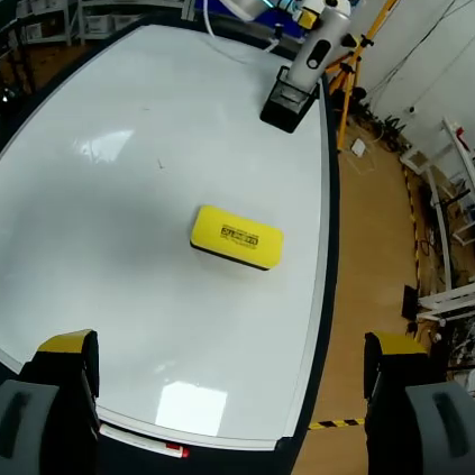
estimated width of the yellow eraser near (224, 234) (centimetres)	5.2
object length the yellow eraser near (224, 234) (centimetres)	10.8
